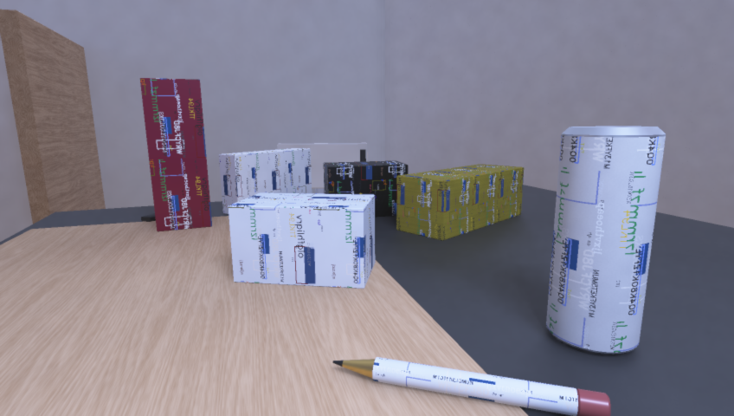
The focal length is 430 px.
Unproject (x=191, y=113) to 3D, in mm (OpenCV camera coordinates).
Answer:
(-223, -121, 543)

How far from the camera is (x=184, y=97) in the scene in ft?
1.762

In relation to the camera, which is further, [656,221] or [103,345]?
[656,221]

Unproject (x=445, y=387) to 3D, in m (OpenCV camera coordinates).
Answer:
(0.040, 0.091, 0.215)

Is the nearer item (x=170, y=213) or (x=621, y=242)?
(x=621, y=242)

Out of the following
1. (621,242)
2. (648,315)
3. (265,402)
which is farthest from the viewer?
(648,315)

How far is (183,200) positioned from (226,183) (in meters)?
0.094

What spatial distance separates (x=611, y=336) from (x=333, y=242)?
0.675 ft

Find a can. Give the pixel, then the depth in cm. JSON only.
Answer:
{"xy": [603, 236], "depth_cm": 23.8}

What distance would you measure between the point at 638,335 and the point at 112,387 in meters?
0.299

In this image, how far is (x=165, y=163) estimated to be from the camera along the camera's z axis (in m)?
0.543

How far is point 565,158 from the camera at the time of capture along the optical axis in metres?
0.251

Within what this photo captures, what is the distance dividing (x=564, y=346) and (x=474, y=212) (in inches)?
11.31

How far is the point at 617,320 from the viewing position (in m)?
0.245

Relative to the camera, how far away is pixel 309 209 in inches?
13.84

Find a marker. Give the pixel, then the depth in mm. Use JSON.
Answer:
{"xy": [483, 386], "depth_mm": 210}

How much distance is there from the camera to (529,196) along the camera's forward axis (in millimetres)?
787

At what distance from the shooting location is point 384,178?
2.027 feet

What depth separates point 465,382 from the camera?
213 mm

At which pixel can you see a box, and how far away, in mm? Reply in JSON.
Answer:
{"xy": [458, 199], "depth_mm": 512}
